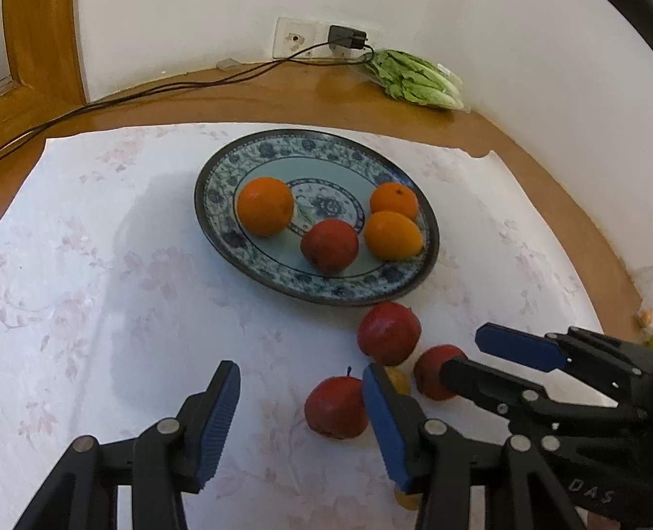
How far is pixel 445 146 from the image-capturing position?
1.272 ft

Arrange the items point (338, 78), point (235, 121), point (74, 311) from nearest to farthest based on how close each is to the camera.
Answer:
point (74, 311) < point (235, 121) < point (338, 78)

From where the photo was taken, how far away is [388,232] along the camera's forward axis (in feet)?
0.59

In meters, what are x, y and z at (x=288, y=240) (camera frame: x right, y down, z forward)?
(-0.024, -0.016, 0.190)

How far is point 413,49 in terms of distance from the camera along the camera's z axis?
629 millimetres

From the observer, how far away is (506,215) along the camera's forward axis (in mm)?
300

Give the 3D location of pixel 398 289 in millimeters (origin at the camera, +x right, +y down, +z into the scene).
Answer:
(43, 14, 175)

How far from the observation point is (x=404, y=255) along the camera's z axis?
0.19 meters

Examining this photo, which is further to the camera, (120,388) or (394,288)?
(394,288)

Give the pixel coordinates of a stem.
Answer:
(349, 371)

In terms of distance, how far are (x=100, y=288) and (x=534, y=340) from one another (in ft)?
0.82

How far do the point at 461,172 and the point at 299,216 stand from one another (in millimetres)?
237

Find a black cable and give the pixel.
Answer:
(140, 92)

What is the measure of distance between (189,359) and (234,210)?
0.10 metres

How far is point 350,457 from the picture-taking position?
0.412ft

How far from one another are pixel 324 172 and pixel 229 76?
29.6 cm

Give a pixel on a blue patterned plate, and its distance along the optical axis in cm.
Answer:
[311, 294], 16.0 cm

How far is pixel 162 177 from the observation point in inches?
8.15

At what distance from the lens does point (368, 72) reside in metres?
0.46

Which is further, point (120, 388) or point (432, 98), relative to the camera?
point (432, 98)
